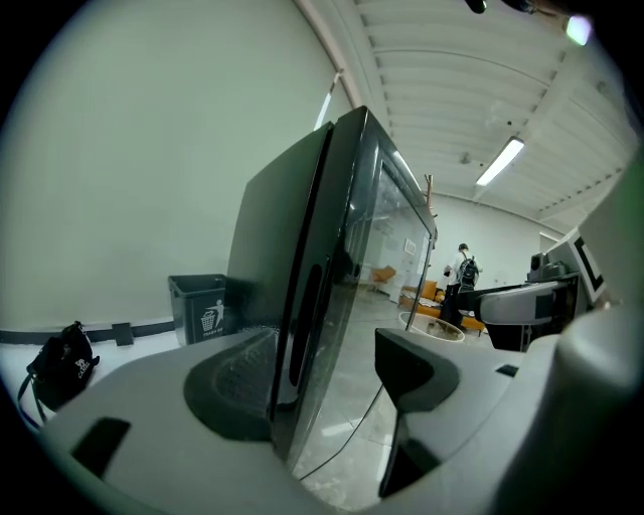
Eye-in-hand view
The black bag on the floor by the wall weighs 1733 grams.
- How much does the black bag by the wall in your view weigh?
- The black bag weighs 1733 grams.
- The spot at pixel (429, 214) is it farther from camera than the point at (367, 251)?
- yes
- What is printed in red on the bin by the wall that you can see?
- The symbol on the bin is white, not red, and shows a figure dropping litter into a bin.
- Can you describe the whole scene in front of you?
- A large, dark, box-like object with a glossy front stands between my gripper's grey fingers, with a dark bin and a black bag near the pale wall on the left. On the right, a person wearing a backpack stands farther back in a large room, near some orange furniture. Bright strip lighting hangs from the pale, ribbed ceiling.
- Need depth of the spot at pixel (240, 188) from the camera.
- 63.2 centimetres
